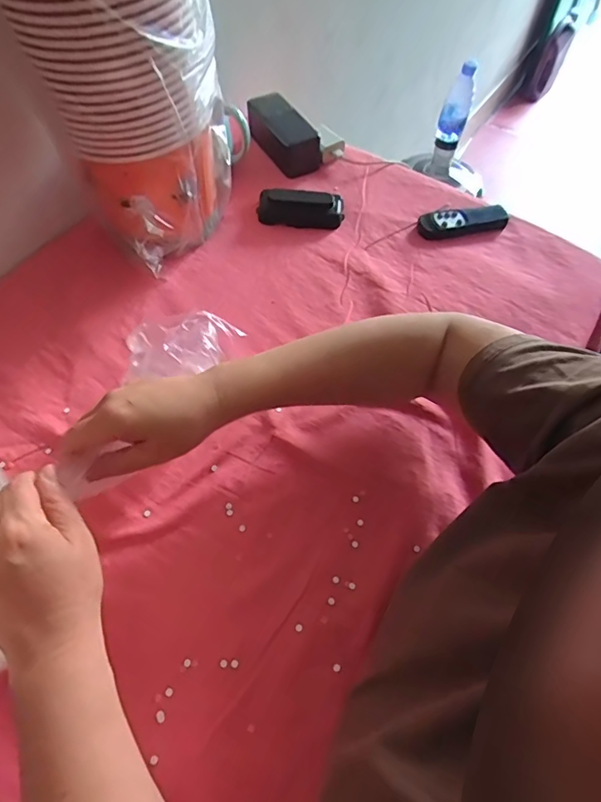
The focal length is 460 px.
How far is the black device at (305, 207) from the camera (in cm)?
58.4
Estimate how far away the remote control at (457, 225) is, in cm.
58.3
